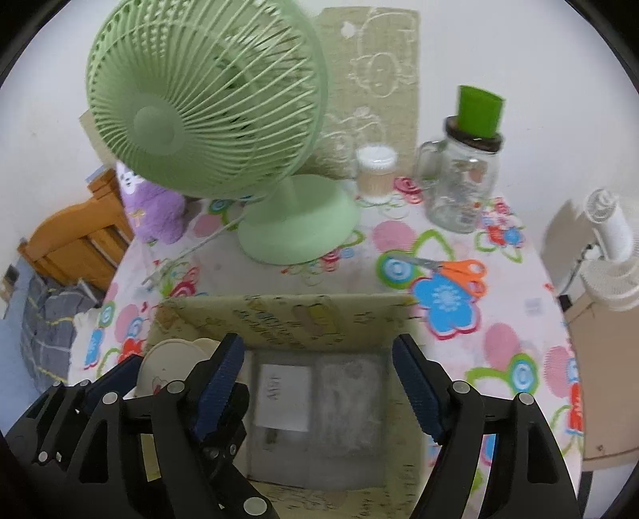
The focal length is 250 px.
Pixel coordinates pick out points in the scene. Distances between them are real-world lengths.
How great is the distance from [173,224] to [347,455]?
0.392 m

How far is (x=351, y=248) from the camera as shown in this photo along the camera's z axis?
0.979 feet

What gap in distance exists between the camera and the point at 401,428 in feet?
0.409

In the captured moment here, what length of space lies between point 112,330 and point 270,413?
0.298 m

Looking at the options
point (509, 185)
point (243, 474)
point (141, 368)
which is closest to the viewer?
point (141, 368)

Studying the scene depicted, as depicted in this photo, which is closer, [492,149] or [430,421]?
[430,421]

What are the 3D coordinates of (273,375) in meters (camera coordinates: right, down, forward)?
(-0.038, 0.089, 0.200)

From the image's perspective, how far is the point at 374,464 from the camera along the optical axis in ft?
0.506

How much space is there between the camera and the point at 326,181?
1.149ft

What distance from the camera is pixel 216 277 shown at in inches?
12.04

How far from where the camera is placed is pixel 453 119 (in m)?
0.202

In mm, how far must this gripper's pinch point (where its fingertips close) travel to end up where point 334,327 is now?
45

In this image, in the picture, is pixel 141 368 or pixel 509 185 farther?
pixel 509 185

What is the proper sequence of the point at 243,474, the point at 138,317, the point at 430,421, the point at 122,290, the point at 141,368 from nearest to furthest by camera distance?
the point at 430,421 → the point at 141,368 → the point at 243,474 → the point at 138,317 → the point at 122,290

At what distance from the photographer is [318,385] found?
0.189m

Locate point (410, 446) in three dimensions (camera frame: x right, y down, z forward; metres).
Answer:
(0.051, 0.095, 0.104)

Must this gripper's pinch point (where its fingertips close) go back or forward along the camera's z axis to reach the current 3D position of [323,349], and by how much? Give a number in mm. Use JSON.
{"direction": "forward", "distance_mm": 72}

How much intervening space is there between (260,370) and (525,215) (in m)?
0.625

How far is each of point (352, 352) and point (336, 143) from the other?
12.00 inches

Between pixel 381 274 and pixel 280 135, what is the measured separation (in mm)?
187

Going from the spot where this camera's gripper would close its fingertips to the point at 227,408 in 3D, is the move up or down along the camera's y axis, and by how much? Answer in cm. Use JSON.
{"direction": "down", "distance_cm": 2.3}

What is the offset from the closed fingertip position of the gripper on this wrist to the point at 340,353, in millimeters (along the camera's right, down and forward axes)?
(18, 31, 71)

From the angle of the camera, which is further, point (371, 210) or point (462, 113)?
point (371, 210)

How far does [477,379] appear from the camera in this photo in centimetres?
18.6

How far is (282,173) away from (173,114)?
10.0 centimetres

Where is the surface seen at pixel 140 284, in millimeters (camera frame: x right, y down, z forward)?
(-287, 17, 323)

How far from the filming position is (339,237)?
11.96 inches
